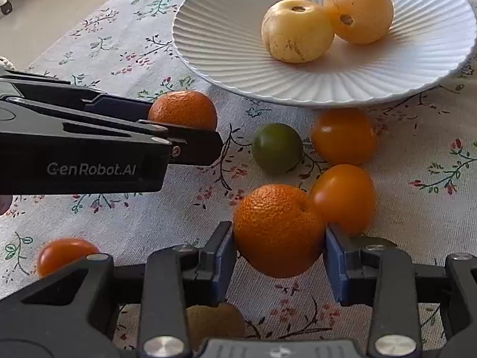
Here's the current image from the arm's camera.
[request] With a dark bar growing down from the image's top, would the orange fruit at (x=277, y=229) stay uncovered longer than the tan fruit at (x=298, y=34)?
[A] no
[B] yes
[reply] B
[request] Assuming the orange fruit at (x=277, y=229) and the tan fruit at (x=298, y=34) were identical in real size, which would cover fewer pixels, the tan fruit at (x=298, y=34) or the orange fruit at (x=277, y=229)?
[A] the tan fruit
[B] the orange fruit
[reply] A
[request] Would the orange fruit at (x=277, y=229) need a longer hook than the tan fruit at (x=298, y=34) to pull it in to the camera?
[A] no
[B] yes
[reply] A
